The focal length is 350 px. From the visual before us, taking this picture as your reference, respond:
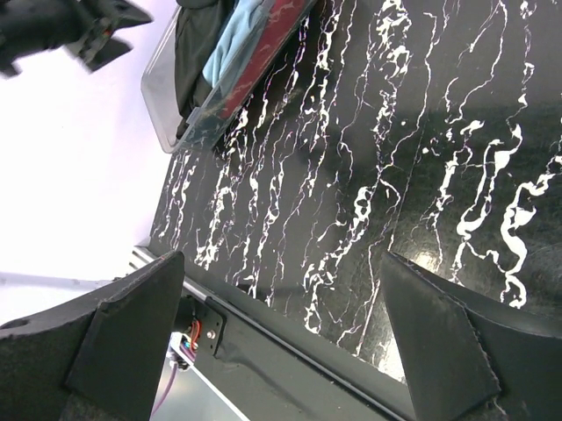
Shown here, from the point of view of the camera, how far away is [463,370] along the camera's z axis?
0.08 m

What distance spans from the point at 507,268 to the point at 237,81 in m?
0.48

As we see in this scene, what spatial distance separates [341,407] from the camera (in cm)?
40.6

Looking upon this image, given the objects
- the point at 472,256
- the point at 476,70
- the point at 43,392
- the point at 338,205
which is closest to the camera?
the point at 43,392

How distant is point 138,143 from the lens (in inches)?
31.77

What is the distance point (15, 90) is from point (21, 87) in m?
0.01

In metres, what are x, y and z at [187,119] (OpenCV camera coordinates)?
(-0.172, -0.168, 0.608)

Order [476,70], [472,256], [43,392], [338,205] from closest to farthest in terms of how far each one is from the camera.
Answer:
[43,392], [472,256], [476,70], [338,205]

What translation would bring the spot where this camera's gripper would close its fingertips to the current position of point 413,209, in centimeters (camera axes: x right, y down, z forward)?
(15.0, -2.5, 24.6)

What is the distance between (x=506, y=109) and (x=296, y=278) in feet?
1.06

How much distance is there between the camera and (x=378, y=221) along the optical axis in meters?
0.42

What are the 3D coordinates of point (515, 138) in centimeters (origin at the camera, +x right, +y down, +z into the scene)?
(23.0, -7.6, 33.8)

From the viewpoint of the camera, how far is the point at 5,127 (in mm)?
639

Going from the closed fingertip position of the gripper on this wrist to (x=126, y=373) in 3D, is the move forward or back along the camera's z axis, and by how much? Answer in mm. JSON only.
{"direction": "back", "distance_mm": 53}

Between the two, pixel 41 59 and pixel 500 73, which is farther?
pixel 41 59

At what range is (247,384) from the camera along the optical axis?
1.683 feet

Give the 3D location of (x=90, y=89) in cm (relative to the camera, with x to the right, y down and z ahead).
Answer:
(-41.0, -26.3, 71.8)

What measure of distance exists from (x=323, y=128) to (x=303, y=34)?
0.19 m

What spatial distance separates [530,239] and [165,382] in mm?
655

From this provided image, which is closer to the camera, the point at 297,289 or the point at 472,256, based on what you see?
the point at 472,256

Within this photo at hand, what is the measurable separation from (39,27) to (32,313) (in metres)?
0.61

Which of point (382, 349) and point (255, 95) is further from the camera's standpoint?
point (255, 95)

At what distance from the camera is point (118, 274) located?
847 millimetres

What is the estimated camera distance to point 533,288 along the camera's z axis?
306mm

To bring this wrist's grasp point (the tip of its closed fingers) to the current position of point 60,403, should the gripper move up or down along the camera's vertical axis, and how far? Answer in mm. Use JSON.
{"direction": "down", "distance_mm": 19}

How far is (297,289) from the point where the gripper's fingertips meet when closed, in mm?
350

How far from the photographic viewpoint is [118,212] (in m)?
0.81
